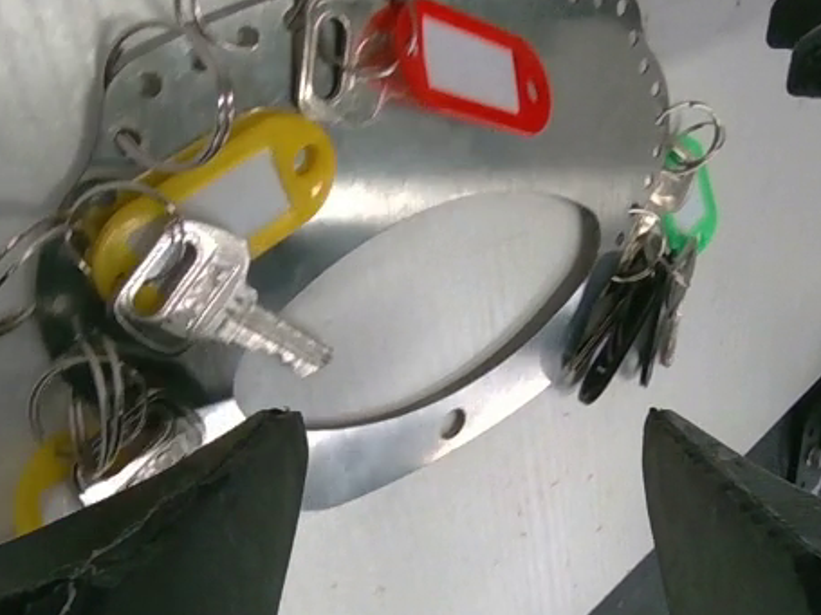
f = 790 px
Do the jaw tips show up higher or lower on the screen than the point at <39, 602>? higher
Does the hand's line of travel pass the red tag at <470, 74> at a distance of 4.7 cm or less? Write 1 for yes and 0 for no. 1
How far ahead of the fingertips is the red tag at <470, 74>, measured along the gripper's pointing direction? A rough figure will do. ~6 cm
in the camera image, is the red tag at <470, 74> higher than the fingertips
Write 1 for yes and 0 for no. 1
